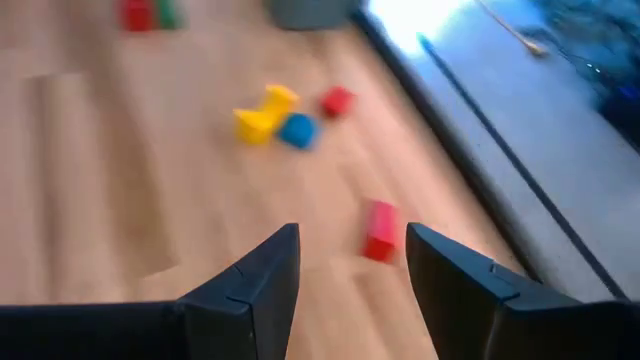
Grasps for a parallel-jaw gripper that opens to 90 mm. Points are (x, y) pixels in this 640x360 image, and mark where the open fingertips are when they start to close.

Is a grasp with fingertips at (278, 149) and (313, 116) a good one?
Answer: Yes

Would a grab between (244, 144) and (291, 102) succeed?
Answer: Yes

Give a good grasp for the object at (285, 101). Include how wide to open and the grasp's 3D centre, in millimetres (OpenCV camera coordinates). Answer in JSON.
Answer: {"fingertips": [[252, 147], [300, 111]], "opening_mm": 76, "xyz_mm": [-52, -56, 349]}

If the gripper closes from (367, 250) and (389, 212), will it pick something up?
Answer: No

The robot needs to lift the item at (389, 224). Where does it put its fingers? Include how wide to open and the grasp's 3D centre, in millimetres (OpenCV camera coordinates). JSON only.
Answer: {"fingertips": [[355, 224], [403, 234]], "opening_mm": 51, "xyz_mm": [53, 48, 322]}

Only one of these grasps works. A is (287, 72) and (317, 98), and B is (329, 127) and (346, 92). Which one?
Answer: B

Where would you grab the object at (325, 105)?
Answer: [[317, 95], [351, 121]]

